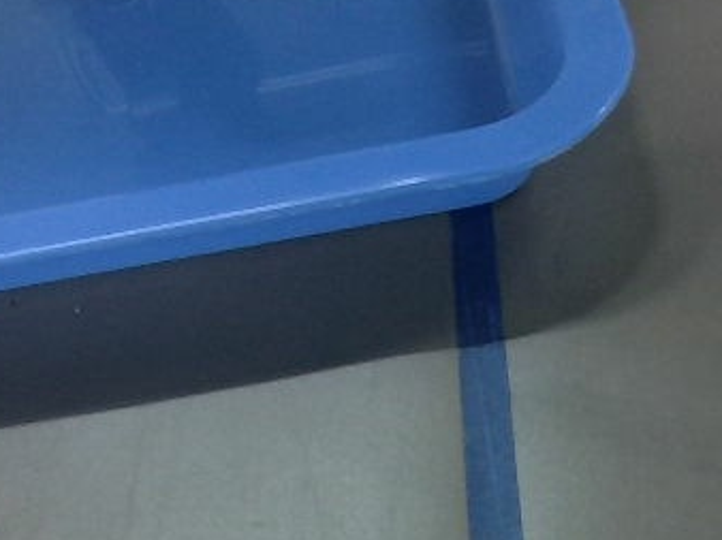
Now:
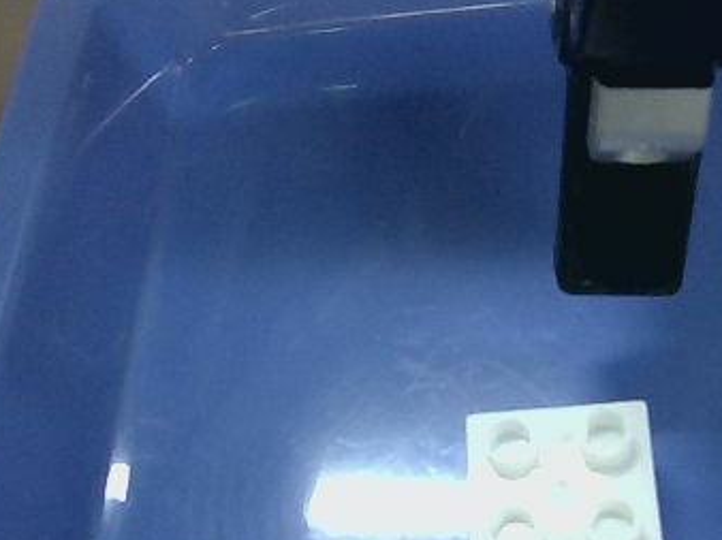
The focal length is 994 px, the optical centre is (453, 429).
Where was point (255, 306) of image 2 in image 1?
out of view
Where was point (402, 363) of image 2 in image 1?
out of view
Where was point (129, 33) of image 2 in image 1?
out of view
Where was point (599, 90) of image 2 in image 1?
moved
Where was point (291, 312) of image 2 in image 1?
out of view
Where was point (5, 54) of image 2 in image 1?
out of view
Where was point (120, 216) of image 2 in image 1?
out of view
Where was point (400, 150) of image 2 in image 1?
out of view
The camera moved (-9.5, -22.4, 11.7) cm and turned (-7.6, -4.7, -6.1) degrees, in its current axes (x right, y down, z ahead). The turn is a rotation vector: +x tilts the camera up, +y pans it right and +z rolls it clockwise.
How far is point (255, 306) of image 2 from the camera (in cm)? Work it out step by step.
In image 1: out of view, so can't triangulate
Depth ≈ 22.1 cm
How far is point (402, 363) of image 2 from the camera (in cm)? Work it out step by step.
In image 1: out of view, so can't triangulate
Depth ≈ 20.9 cm
